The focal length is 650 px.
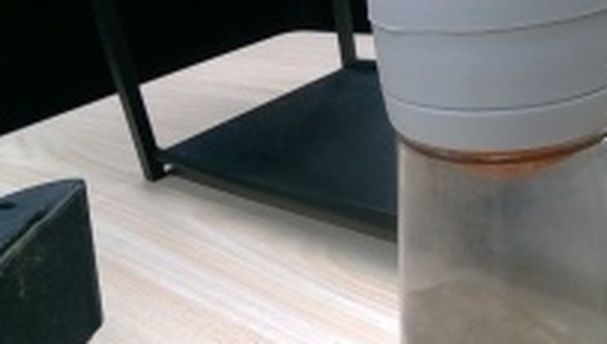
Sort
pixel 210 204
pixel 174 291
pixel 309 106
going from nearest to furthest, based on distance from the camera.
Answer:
1. pixel 174 291
2. pixel 210 204
3. pixel 309 106

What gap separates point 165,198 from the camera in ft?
1.254

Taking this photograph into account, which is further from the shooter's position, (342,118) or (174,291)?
(342,118)

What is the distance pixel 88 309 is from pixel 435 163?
0.262ft

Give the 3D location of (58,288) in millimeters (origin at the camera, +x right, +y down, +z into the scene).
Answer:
(-31, 15, 84)

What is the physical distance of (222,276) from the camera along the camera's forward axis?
291 millimetres

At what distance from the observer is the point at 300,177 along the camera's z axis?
349 millimetres

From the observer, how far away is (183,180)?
400 mm

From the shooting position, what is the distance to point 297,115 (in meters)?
0.439

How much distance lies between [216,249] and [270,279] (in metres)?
0.044

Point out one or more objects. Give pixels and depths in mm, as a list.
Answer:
- white-capped shaker (509, 201): 141 mm

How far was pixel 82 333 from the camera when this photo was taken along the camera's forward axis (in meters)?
0.092

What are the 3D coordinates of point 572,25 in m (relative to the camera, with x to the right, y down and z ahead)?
(0.053, -0.029, 0.123)

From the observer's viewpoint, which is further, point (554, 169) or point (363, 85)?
point (363, 85)

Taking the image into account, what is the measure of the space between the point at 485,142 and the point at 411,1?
0.033 meters

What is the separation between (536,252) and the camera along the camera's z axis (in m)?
0.145

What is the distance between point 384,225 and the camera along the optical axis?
11.71 inches

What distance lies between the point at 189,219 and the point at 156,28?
4.276 feet
